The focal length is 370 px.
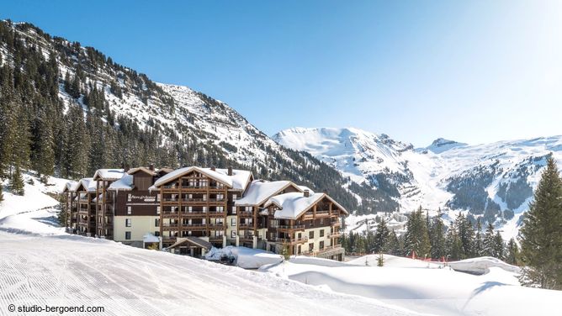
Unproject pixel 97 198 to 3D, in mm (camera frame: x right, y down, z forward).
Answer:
(-31684, 7033, 63250)

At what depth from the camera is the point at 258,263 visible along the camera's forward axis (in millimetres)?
49969

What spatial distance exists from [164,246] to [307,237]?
22.7 meters

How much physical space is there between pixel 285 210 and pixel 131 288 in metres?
37.3

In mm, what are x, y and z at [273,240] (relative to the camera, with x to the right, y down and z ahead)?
(-1111, 12879, 57031)

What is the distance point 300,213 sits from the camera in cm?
5459

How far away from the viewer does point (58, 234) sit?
4762 cm

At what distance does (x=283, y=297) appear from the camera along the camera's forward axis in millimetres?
18188

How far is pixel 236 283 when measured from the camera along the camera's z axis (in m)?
20.7

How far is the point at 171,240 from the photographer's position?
192 feet

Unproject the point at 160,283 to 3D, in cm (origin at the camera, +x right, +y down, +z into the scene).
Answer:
(-664, 692, 2019)

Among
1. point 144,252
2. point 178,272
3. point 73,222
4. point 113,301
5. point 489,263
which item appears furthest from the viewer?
point 73,222

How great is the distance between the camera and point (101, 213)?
6297 cm

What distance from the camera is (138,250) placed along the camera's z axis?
105ft

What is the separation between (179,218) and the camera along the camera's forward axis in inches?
2339

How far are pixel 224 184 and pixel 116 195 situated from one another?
17.3 meters

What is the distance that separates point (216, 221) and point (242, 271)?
125 feet

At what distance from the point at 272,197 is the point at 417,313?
138ft

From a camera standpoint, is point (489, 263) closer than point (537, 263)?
No

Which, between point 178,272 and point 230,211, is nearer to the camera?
point 178,272

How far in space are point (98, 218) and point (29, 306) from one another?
5347 cm

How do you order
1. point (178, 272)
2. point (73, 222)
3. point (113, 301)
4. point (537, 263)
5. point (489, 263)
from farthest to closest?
point (73, 222), point (489, 263), point (537, 263), point (178, 272), point (113, 301)

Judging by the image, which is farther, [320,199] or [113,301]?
[320,199]
